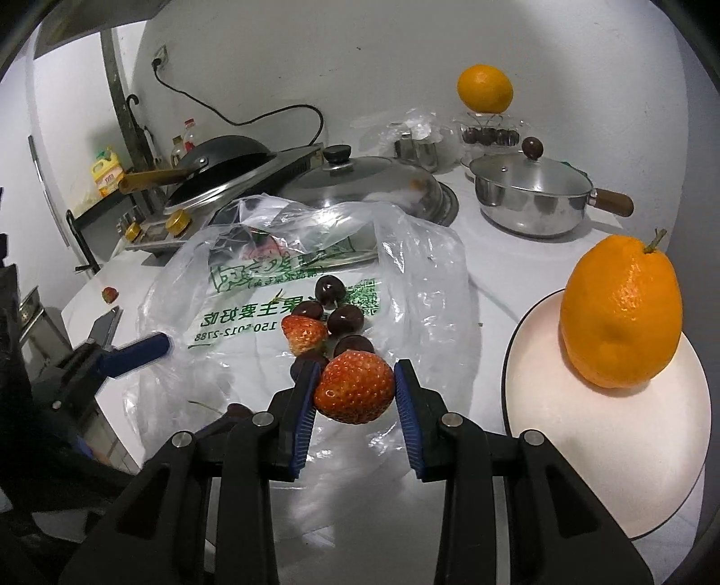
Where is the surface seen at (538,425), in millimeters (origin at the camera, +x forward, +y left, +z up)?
(123, -107, -76)

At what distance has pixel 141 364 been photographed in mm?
141

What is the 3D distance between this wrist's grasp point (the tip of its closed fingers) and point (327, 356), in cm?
7.8

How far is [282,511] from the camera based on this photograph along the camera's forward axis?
123 mm

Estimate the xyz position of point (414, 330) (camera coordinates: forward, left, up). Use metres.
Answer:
(0.161, -0.035, -0.021)

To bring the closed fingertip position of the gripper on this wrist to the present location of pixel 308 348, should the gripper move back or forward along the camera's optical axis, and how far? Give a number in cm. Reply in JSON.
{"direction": "forward", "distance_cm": 6.5}

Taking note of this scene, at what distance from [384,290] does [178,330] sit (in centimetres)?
20.4

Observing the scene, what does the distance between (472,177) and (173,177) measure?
1.800ft

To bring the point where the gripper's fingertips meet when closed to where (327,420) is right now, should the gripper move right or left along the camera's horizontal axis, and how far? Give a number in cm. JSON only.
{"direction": "left", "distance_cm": 1.9}

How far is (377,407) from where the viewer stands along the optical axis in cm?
10.3

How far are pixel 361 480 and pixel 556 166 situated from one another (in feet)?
1.368

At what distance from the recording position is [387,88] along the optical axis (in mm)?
481

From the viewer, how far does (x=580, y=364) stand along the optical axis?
0.122 meters

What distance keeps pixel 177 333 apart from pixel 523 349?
29.1 centimetres

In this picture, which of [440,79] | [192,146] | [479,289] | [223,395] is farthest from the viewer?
[192,146]

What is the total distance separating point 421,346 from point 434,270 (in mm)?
55

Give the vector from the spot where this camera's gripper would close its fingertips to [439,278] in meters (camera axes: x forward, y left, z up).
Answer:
(0.041, -0.052, 0.047)

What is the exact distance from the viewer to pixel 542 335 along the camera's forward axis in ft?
0.526

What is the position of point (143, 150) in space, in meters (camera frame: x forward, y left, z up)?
(0.795, 0.897, 0.612)

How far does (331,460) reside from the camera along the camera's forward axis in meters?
0.146

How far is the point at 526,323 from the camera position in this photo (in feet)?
0.503

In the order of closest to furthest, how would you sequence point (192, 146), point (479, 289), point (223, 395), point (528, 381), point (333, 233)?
point (528, 381), point (223, 395), point (479, 289), point (333, 233), point (192, 146)

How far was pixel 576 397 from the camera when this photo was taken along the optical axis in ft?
0.413

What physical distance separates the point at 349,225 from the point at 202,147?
0.502m

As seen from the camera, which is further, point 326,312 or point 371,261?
point 371,261

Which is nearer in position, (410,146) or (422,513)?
(422,513)

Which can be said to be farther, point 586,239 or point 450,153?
point 450,153
